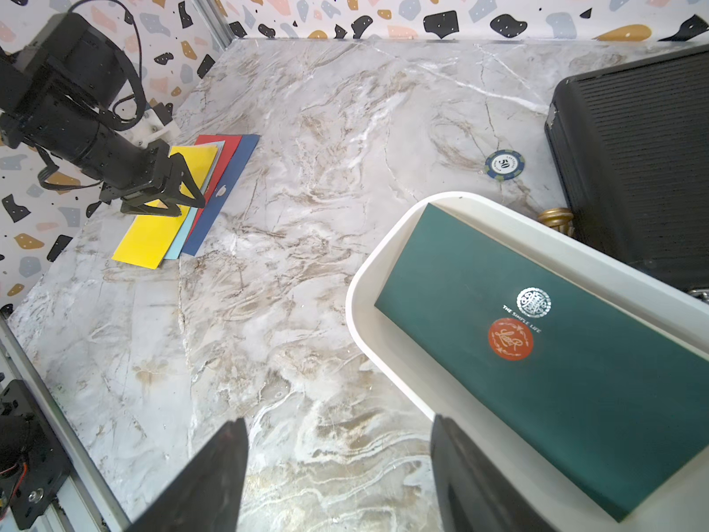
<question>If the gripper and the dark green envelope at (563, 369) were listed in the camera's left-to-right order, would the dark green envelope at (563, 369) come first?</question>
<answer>no</answer>
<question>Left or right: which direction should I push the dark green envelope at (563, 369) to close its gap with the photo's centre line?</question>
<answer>left</answer>
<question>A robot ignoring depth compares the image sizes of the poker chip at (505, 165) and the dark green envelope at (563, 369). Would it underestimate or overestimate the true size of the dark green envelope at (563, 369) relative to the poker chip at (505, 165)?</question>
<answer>overestimate</answer>
